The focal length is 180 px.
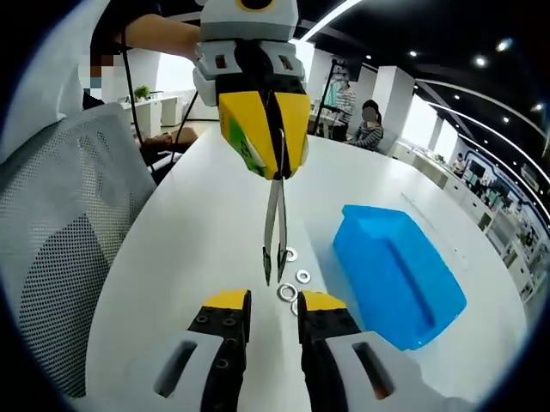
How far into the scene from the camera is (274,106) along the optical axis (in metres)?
0.083

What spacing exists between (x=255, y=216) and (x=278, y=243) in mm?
49

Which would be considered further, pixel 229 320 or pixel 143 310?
pixel 143 310

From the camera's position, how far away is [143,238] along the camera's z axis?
0.161 m

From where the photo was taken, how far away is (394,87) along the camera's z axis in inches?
105.46

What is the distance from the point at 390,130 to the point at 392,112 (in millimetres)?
2028

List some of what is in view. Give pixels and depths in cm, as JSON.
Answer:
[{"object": "small flat metal washers", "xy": [286, 292], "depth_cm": 15.2}, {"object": "white tabletop", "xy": [198, 232], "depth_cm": 18.8}]

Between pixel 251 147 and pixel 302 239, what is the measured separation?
6.26 inches

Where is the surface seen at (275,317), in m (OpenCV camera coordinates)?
(0.000, 0.088, 0.130)

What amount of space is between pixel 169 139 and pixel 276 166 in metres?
0.975

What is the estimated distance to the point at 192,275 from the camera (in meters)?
0.145

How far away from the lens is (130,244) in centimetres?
14.8

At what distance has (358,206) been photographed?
7.68 inches

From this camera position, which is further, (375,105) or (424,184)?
(375,105)

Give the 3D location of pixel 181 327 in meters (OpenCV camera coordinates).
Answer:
(-0.072, 0.090, 0.104)

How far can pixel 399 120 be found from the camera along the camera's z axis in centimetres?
315.5

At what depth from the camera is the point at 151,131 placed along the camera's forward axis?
2411mm

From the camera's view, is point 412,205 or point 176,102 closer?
point 412,205
